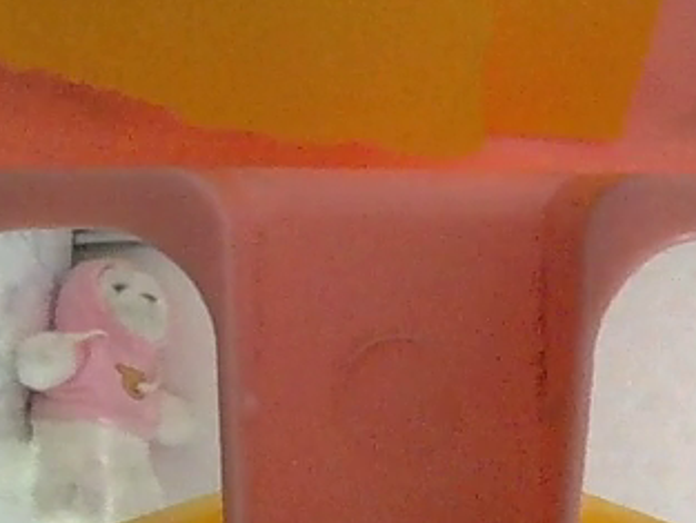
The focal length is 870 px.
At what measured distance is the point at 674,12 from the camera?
0.08 metres

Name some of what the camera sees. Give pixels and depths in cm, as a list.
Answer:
- dustpan handle (396, 466): 6.4 cm

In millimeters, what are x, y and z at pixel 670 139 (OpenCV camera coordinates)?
(31, -12, 83)

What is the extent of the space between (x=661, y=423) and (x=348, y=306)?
87.2 cm

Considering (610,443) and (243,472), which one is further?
(610,443)

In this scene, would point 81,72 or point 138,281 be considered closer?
point 81,72

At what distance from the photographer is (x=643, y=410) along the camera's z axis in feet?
2.84

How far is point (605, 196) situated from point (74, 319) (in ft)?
2.72

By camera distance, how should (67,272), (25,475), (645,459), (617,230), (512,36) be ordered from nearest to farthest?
(617,230)
(512,36)
(25,475)
(645,459)
(67,272)

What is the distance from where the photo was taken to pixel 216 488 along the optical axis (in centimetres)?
89.5

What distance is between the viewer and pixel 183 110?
0.09 meters

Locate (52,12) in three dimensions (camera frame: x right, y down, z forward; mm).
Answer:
(-29, -24, 86)

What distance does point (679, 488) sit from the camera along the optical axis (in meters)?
0.84

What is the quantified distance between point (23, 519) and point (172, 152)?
785 millimetres

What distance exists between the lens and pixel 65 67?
0.286ft

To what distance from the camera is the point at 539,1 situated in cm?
8.2

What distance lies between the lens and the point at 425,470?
6.4cm

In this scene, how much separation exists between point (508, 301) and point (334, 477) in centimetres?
1.8
